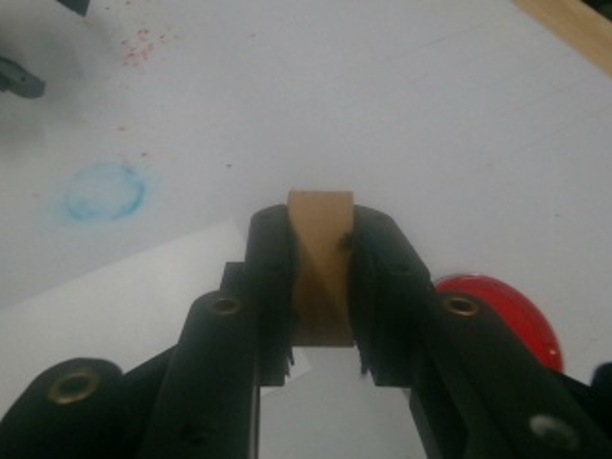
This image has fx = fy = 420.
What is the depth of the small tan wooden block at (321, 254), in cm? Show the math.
Actual size ≈ 3.6 cm
Endpoints: (321, 192), (321, 345)
Apparent size = 345 − 192 = 153 px
Depth = focal length × actual size ÷ apparent size = 420 × 3.6 ÷ 153 = 9.9 cm
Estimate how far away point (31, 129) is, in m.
0.28
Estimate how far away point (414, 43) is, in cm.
34.5
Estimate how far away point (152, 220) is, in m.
0.25
